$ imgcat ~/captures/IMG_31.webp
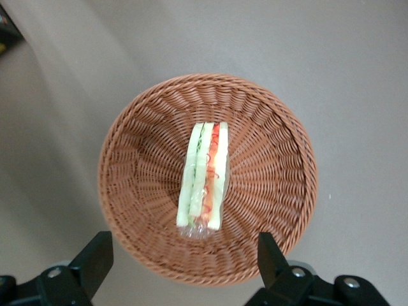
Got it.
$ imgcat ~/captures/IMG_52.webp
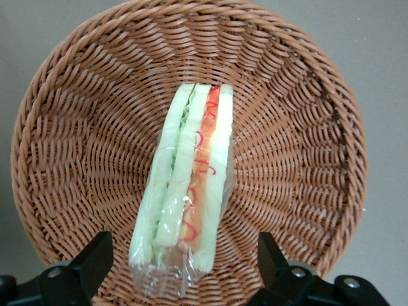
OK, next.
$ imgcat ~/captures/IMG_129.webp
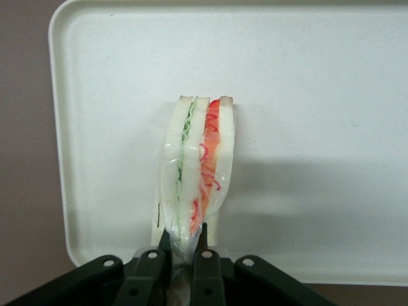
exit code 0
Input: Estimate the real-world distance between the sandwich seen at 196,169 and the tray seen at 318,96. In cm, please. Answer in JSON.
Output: {"value_cm": 14.8}
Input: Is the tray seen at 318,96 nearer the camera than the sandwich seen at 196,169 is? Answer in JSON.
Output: {"value": false}
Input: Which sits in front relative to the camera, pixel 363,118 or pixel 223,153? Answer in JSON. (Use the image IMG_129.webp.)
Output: {"value": "pixel 223,153"}
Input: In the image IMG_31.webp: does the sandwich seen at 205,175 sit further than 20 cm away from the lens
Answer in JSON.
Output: {"value": true}
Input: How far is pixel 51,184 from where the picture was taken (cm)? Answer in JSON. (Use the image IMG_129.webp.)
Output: {"value_cm": 25.3}
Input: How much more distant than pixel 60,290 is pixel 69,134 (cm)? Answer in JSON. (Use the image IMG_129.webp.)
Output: {"value_cm": 15.0}
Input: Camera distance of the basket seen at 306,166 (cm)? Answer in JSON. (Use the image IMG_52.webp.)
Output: {"value_cm": 24.2}
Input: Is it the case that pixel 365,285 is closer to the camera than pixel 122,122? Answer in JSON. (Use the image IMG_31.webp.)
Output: {"value": true}
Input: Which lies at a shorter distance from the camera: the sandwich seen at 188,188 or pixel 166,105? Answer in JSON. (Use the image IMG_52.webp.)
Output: {"value": "sandwich seen at 188,188"}
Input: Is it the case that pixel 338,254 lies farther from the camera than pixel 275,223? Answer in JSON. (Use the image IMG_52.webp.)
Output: {"value": false}
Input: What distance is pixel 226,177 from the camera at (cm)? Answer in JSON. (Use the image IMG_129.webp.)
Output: {"value_cm": 15.8}
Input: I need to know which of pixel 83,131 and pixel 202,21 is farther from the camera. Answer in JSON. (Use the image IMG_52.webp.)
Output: {"value": "pixel 83,131"}
